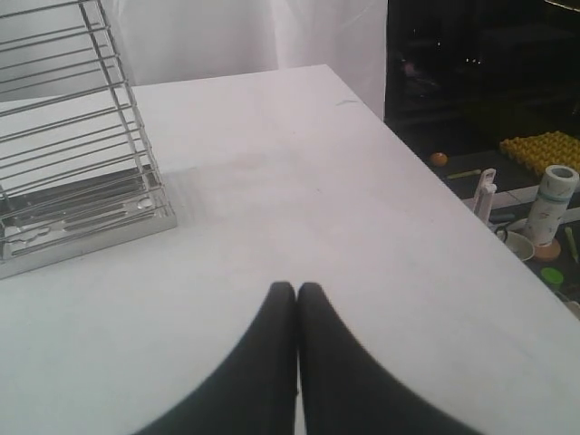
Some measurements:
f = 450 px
closer to camera (the point at 465,91 vs the point at 452,127): The point at 452,127.
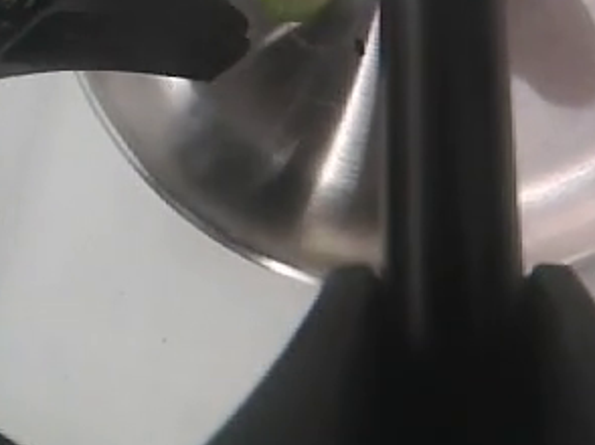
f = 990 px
closer to camera (the point at 154,229 vs the point at 470,399): The point at 470,399.
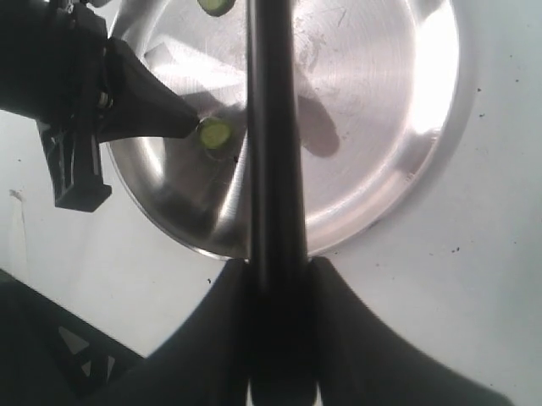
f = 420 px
closer to camera (the point at 273,133 vs the point at 352,58): The point at 273,133.
